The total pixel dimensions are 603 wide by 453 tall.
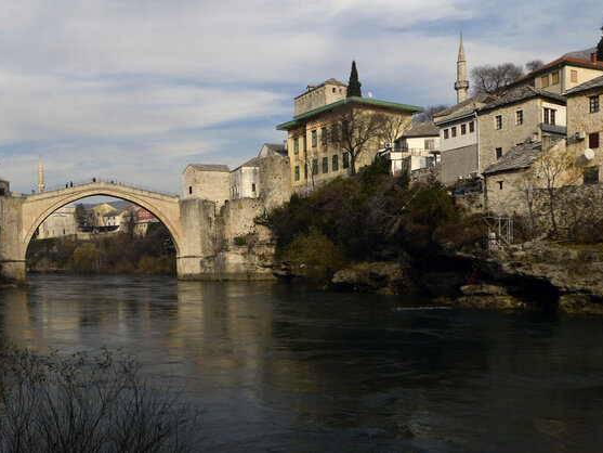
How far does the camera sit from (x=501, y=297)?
25.4m

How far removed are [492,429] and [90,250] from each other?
239 ft

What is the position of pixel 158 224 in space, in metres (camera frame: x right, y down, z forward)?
(-18.13, -0.21, 75.30)

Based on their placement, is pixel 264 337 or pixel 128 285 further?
pixel 128 285

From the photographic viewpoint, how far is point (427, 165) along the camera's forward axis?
3891 centimetres

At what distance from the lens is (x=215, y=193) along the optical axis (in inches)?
2231

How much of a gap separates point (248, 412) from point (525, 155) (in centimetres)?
2082

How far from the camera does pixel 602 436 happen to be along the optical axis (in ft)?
32.5

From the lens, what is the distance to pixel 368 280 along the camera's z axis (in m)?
34.3

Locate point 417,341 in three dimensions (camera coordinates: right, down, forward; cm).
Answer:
(342, 343, 1821)

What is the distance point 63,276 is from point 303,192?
107 ft

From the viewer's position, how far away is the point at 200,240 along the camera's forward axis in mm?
54003

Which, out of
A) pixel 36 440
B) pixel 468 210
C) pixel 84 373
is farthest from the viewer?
pixel 468 210

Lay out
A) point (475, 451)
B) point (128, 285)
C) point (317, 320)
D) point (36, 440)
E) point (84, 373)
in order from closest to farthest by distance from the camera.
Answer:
point (36, 440) < point (475, 451) < point (84, 373) < point (317, 320) < point (128, 285)

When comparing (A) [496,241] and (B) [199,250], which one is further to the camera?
(B) [199,250]

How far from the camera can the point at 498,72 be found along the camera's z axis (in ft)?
200

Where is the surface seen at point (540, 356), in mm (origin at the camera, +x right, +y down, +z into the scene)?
(6095, 3311, 15910)

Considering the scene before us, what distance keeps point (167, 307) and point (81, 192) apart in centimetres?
2651

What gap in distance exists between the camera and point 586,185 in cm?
2555

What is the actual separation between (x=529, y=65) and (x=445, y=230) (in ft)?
132

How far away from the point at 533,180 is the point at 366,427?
19474 millimetres

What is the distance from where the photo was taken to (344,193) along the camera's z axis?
41.8 metres

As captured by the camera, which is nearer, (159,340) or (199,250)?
(159,340)
